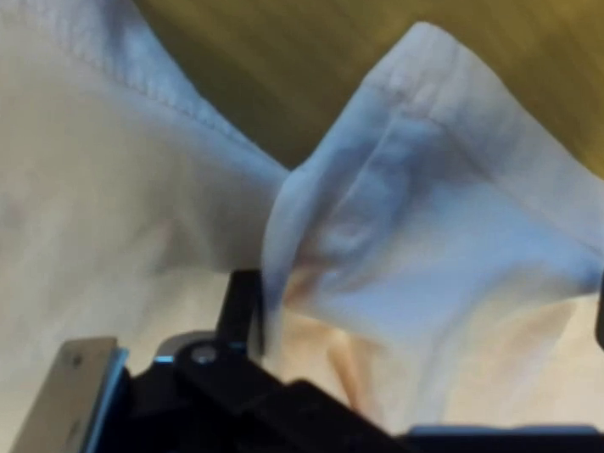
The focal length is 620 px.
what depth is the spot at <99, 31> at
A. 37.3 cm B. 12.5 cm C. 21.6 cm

B

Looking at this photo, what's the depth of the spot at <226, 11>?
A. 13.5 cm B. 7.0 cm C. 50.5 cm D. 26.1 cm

A

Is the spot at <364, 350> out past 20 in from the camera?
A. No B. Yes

A

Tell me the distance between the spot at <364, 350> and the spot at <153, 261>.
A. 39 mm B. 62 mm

B

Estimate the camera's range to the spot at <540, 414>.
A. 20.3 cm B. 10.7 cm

A

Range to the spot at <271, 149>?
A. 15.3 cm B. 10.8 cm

A

